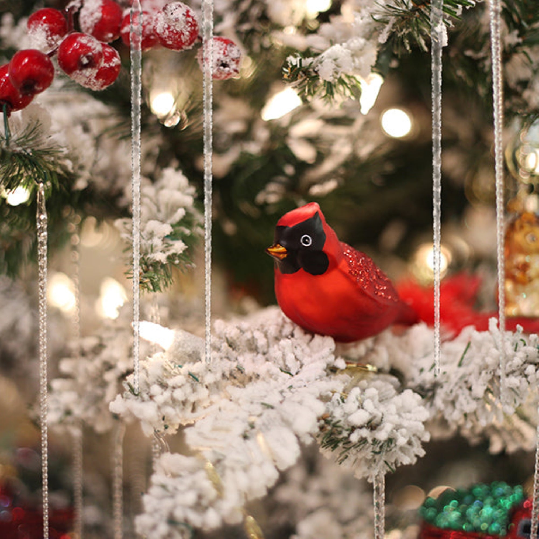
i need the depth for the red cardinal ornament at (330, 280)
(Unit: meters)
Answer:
About 0.309 meters.
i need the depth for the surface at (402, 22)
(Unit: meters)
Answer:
About 0.309 meters.
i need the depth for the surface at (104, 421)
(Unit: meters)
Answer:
About 0.368 meters.
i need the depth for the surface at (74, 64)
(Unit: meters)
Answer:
About 0.294 meters.
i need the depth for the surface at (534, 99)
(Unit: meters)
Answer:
About 0.362 meters.
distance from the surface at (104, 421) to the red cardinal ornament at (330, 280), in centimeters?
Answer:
About 13.4 centimeters.
